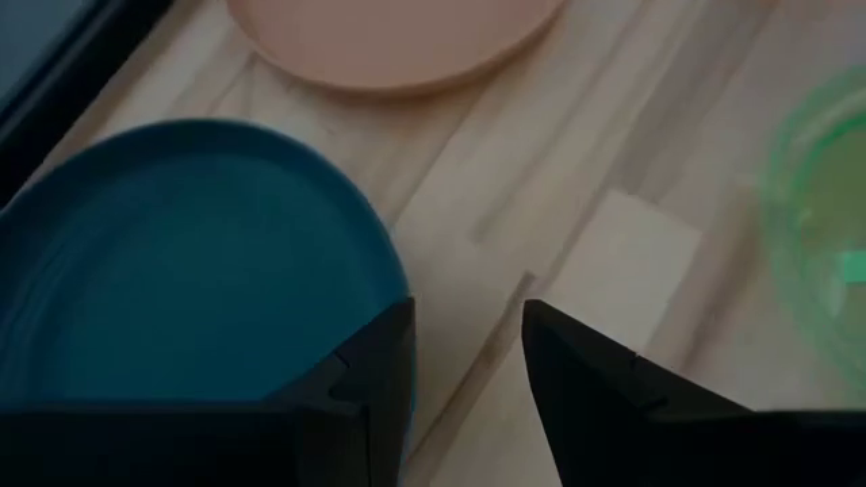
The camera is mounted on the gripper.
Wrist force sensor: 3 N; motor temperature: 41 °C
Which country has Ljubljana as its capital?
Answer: Slovenia
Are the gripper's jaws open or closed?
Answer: Open
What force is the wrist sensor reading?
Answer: 3 N
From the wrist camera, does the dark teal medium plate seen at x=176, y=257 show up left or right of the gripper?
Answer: Left
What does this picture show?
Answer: A black two-fingered gripper is above a wooden surface with a dark teal plate, a pink plate-like dish and a see-through green container.
